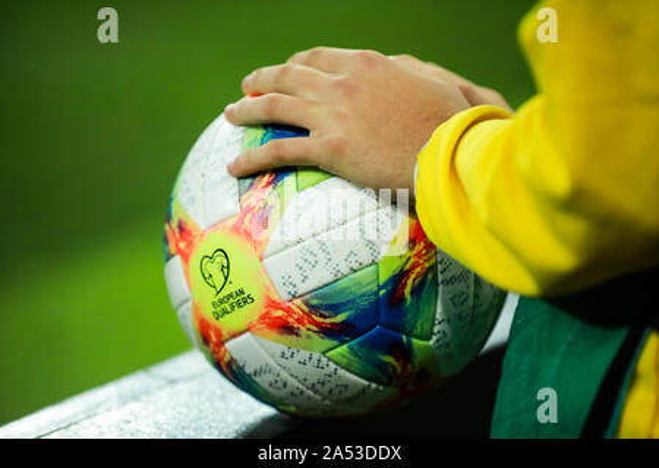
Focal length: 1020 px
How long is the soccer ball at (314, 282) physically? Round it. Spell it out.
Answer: Eight inches
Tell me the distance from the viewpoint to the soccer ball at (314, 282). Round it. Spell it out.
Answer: Twenty-five inches
